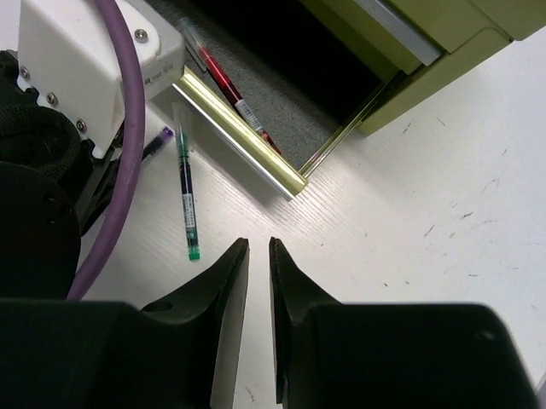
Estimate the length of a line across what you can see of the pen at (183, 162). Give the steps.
True span ~ 14.2 cm
Edge pixels: (177, 103), (194, 259)
Apparent span = sqrt((194 - 177)**2 + (259 - 103)**2) = 157 px
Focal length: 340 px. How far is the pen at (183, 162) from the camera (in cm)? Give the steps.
Distance = focal length * true span / apparent span = 340 * 14.2 / 157 = 30.8 cm
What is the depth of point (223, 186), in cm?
30.8
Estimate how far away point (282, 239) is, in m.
0.31
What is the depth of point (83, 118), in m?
0.16
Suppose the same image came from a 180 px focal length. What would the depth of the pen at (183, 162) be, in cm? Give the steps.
Distance = focal length * true span / apparent span = 180 * 14.2 / 157 = 16.3 cm
